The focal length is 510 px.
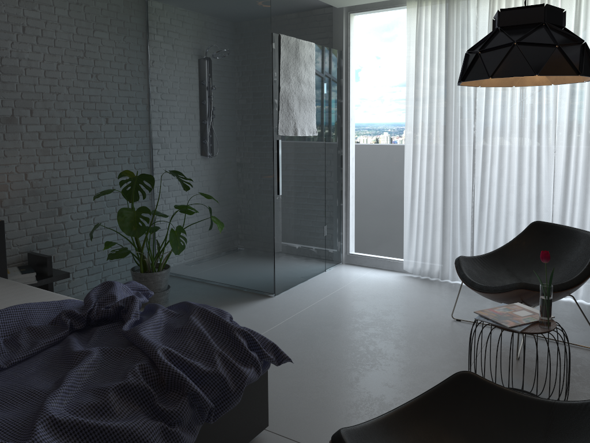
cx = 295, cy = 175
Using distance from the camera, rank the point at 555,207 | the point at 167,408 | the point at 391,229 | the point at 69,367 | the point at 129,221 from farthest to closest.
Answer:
the point at 391,229
the point at 555,207
the point at 129,221
the point at 69,367
the point at 167,408

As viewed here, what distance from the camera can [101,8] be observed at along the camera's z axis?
14.0 feet

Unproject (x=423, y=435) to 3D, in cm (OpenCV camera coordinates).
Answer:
(44, 88, 173)

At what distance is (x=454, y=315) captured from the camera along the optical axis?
3.70 metres

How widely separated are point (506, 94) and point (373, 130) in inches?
49.6

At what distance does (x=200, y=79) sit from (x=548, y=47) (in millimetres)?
2950

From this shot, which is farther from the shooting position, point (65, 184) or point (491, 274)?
point (65, 184)

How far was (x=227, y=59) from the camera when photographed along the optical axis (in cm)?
420

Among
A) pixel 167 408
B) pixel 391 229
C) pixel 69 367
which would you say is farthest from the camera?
pixel 391 229

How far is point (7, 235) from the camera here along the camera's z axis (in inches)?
145

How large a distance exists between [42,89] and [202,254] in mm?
1859

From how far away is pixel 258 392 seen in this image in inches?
87.1

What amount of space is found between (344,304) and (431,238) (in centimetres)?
113

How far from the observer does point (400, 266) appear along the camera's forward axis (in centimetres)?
481

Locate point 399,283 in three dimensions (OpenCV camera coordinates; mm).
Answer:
(917, 941, 4463)

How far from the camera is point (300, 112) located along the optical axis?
432 centimetres

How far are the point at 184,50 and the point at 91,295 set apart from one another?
2.74m

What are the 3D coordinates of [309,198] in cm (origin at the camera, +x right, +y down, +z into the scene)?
(13, 20, 453)

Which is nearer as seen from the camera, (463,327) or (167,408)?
(167,408)

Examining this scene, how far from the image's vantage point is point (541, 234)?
3.59 meters

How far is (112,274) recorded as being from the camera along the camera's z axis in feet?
14.7

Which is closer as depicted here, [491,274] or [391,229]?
[491,274]

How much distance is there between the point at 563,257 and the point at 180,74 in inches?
132
